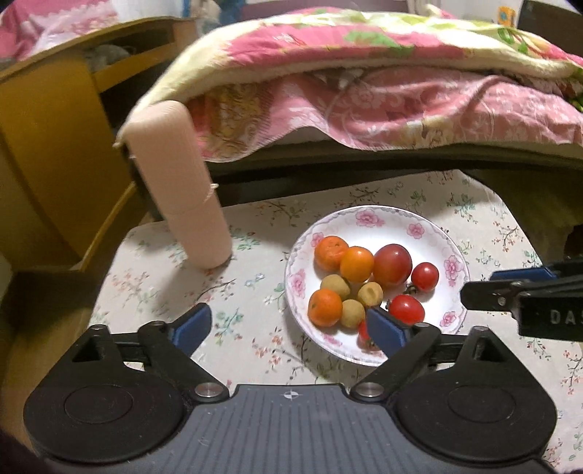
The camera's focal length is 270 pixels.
(1) Is the spot at pixel column 163, row 274 further back in the scene than the spot at pixel column 435, row 296?
Solution: yep
(2) Along the viewing direction, how far away is the spot at pixel column 215, row 416? Roughly is fine. Answer in a sentence.
Solution: From the lens, the spot at pixel column 215, row 416 is about 5 cm away.
(3) Depth to the spot at pixel column 245, row 211, please. Roughly is fine. Answer in a sentence.
Solution: The depth at the spot at pixel column 245, row 211 is 35 cm.
(4) Which is at less depth: the spot at pixel column 286, row 41 or the spot at pixel column 81, row 299? Answer in a sentence.
Solution: Of the spot at pixel column 81, row 299 and the spot at pixel column 286, row 41, the one nearer the lens is the spot at pixel column 286, row 41.
(5) What depth does the camera see the spot at pixel column 439, row 122 at? Roughly is fine. Answer in a sentence.
Solution: In this image, the depth of the spot at pixel column 439, row 122 is roughly 26 cm.
(6) How far is the spot at pixel column 439, row 122 located from the spot at pixel column 163, row 274? Roughly is fine. Reply in plain English.
Solution: Straight-line distance, the spot at pixel column 439, row 122 to the spot at pixel column 163, row 274: 38 cm.
(7) How far apart are the spot at pixel column 245, row 211 and the spot at pixel column 435, row 296 in real space, point to point? Roughly is fine. Answer in a sentence.
Solution: distance from the spot at pixel column 245, row 211 to the spot at pixel column 435, row 296 is roughly 25 cm
